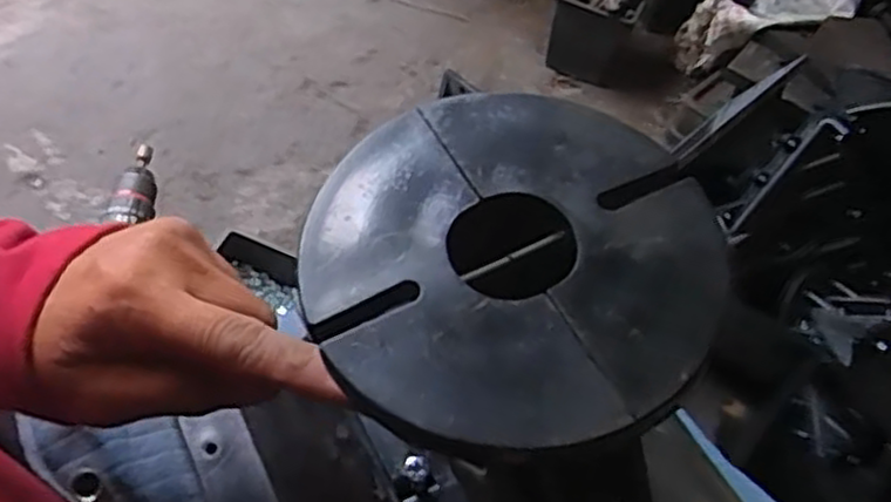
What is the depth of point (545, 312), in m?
0.228
